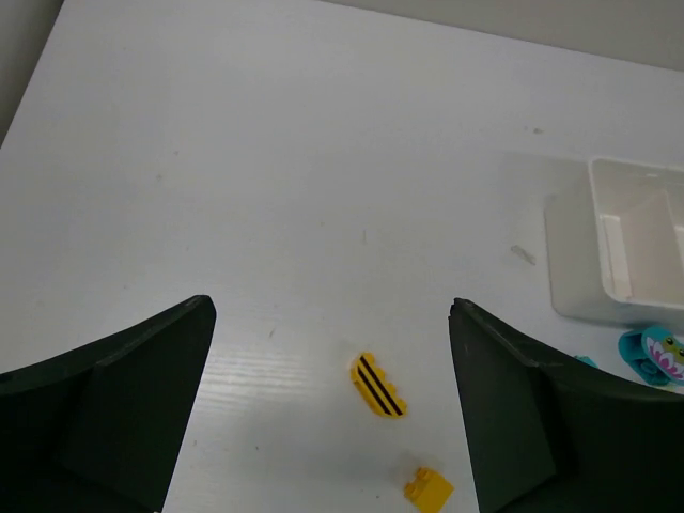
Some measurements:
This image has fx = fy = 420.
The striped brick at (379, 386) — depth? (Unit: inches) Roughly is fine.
14
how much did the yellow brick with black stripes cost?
can't tell from the photo
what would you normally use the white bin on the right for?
holding or storing things
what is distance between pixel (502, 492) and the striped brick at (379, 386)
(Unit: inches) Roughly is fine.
10
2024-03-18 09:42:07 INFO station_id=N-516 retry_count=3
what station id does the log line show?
the station id is N-516.
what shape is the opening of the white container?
it's roughly rectangular with rounded corners.
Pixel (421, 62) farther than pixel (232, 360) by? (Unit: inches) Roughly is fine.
6
